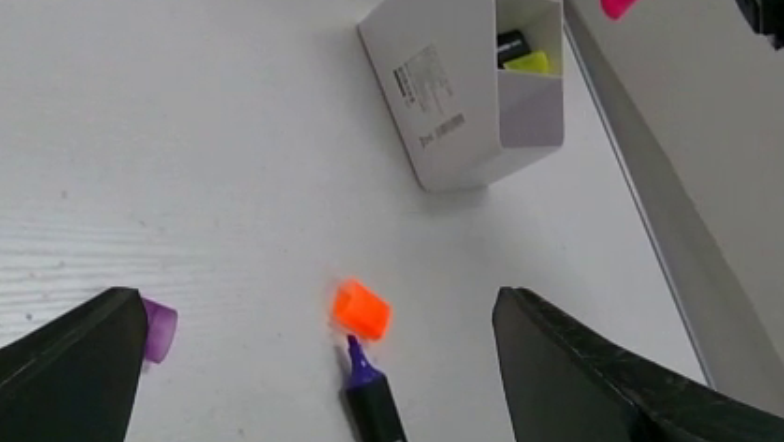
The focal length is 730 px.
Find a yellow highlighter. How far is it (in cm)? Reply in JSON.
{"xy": [530, 62], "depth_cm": 52.8}
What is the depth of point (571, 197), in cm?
67.4
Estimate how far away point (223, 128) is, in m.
0.419
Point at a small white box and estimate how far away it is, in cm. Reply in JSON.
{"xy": [463, 90], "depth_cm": 48.6}
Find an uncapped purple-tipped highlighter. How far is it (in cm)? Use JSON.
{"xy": [380, 427], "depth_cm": 38.9}
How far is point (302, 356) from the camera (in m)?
0.391
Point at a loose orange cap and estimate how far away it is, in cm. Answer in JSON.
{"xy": [360, 308], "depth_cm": 41.8}
